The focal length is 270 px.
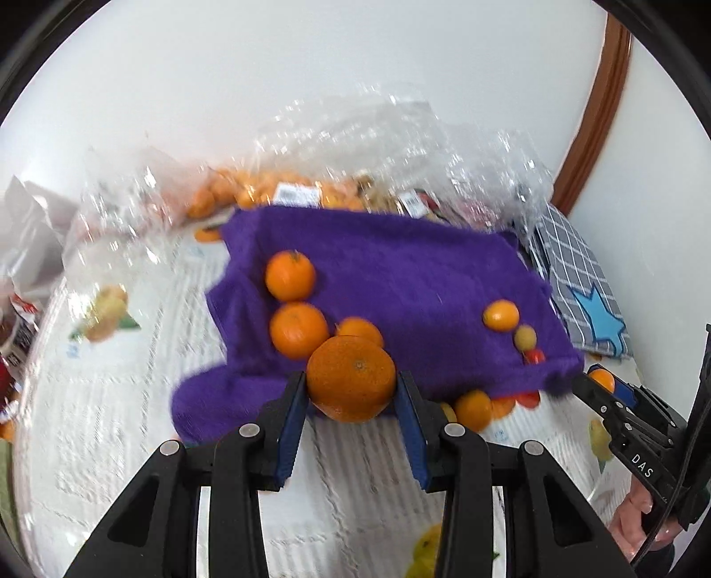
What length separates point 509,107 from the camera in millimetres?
354

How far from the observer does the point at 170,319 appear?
0.200m

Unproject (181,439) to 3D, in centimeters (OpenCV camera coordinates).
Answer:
(-11.0, 8.5, 13.8)

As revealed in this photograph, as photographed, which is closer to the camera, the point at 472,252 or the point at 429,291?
the point at 429,291

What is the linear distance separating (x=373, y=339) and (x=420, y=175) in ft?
0.899

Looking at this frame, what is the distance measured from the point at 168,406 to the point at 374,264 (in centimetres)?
23.8

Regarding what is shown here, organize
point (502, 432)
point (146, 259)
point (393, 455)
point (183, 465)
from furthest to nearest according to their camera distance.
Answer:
point (146, 259) > point (502, 432) > point (393, 455) > point (183, 465)

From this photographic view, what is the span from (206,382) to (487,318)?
0.254 metres

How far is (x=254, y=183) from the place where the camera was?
0.313 metres

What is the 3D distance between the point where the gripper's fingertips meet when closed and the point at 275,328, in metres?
0.080

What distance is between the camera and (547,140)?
414 mm

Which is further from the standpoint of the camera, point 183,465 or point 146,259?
point 146,259

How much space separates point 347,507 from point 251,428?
113 mm

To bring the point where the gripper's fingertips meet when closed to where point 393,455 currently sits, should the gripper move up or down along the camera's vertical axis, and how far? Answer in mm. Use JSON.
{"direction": "down", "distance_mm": 68}

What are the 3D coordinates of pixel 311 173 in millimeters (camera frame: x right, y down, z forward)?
(-52, -180, 329)

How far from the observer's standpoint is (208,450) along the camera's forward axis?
0.229 feet

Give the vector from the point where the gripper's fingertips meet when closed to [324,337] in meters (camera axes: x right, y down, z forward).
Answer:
(-0.019, -0.014, 0.063)

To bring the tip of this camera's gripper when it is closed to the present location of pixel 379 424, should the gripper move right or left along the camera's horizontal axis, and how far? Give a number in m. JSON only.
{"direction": "right", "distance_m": 0.021}

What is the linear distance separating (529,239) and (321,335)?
1.236ft

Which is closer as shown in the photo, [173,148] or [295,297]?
[295,297]

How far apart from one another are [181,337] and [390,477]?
191mm

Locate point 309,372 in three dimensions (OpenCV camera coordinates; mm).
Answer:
(-17, 27, 112)

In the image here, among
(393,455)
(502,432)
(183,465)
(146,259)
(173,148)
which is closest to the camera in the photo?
(183,465)

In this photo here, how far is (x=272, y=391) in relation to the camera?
0.148m

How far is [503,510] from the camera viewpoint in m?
0.143

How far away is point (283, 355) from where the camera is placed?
189 millimetres

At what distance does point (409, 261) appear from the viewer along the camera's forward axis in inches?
12.10
